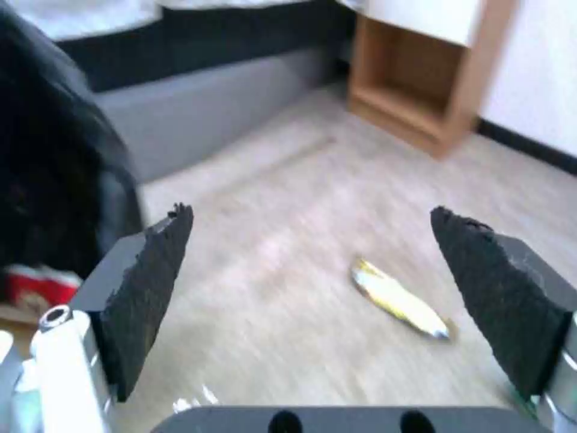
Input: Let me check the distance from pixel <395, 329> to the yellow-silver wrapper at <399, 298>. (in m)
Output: Around 0.050m.
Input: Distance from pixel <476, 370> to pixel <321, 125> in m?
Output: Around 0.780m, point to point.
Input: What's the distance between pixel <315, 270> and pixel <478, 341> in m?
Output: About 0.323m, straight-line.
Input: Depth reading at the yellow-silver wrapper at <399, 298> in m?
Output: Maybe 0.576m.
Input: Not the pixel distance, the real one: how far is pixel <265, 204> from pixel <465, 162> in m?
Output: I get 0.720m.
